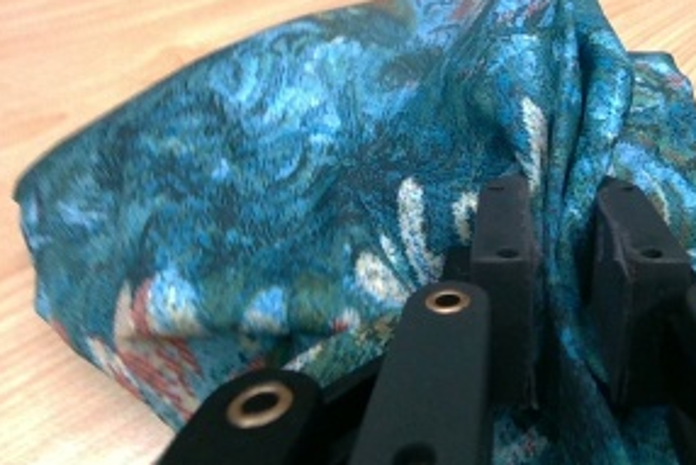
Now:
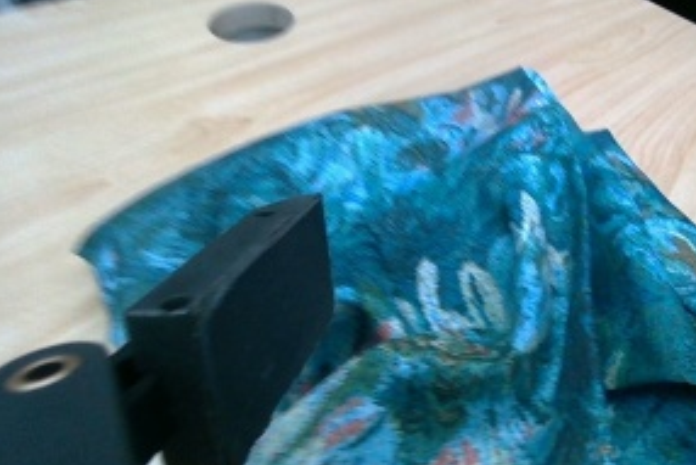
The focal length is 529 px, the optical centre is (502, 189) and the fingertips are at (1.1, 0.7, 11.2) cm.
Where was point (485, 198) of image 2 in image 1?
[475, 112]
